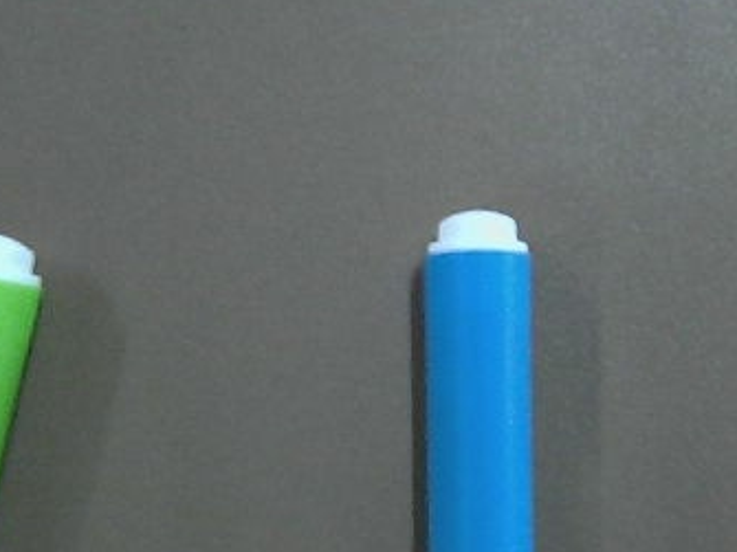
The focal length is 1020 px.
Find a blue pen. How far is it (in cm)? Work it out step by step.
Location: (478, 258)
Edge pixels: (429, 515), (530, 514)
Size in pixels = √((530 − 429)² + (515 − 514)²) = 101 px
Physical size ≈ 1.5 cm
Depth = focal length × physical size / size in pixels = 1020 × 1.5 / 101 = 15.1 cm
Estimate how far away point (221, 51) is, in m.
0.16
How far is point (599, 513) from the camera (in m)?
0.16
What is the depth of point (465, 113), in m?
0.16
